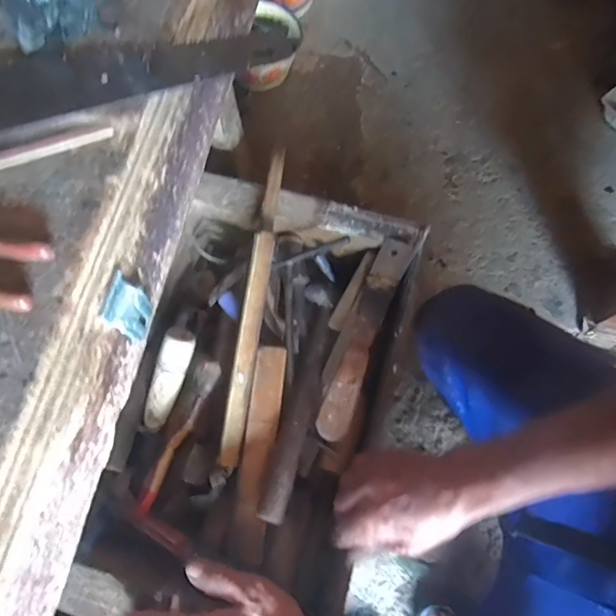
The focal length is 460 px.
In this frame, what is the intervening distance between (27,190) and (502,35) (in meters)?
1.079

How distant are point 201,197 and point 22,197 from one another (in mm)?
293

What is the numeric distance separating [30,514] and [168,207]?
25.4cm

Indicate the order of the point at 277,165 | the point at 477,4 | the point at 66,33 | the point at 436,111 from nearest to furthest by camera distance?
the point at 66,33 < the point at 277,165 < the point at 436,111 < the point at 477,4

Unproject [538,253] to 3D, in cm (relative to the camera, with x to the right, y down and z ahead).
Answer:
(40.6, -9.7, 80.0)

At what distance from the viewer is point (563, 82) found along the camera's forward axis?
99.4 centimetres

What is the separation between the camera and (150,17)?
1.272ft

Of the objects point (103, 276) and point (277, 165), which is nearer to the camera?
point (103, 276)

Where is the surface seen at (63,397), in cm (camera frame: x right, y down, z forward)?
(-16.0, 5.9, 30.0)

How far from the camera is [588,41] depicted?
923mm

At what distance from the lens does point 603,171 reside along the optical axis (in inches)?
34.21

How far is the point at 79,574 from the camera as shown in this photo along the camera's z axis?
46.1 centimetres

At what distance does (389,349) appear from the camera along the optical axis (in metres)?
0.533

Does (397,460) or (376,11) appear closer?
(397,460)

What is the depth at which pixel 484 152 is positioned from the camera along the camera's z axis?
0.880 m

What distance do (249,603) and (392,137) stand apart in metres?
0.801

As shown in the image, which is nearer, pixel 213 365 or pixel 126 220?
pixel 126 220

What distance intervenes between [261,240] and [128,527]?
1.248 feet

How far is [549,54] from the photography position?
0.983 metres

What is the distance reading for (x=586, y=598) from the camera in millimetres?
382

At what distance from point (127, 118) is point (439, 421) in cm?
59.7

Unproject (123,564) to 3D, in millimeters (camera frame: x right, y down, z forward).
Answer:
(-215, 299, 536)

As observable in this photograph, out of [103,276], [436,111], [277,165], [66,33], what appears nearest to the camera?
[103,276]
